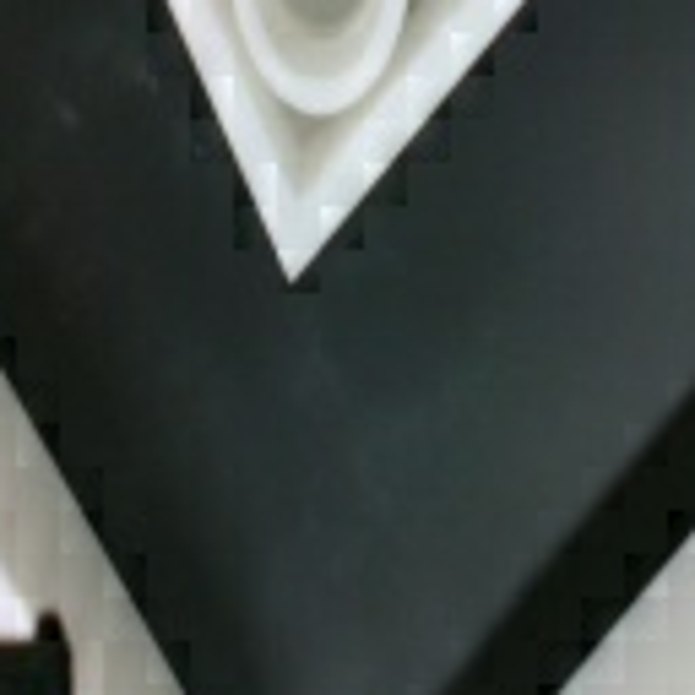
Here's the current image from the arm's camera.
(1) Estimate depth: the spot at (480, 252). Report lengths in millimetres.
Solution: 193
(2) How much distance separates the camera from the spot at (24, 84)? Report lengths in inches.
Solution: 7.2
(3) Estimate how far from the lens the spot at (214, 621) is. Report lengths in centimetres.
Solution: 21.0
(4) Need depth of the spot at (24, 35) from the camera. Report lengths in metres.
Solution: 0.182
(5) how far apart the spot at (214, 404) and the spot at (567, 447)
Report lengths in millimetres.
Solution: 83
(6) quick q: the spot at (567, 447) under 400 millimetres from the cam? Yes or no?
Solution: Yes.
